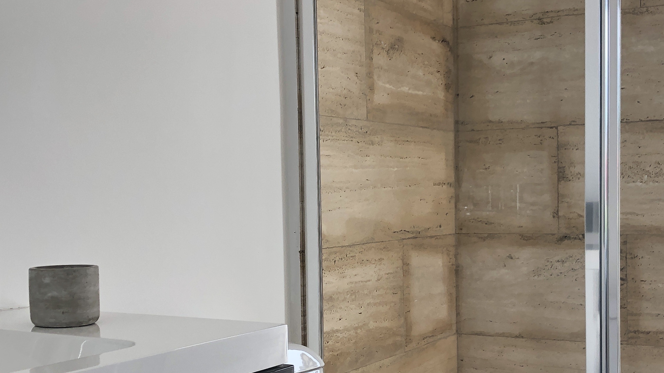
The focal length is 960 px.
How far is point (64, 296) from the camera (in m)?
1.230
